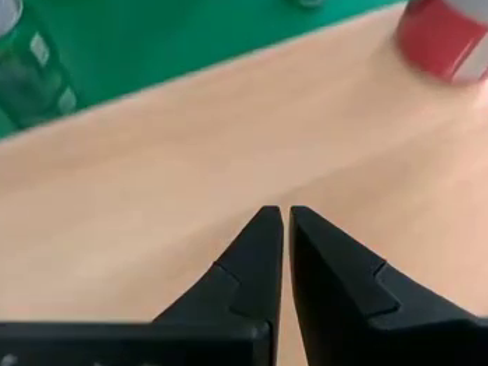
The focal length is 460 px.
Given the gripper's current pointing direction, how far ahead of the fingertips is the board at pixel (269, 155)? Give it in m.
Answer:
The board at pixel (269, 155): 0.144 m.
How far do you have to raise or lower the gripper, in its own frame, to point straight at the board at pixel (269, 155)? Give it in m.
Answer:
Shift 0.037 m down.
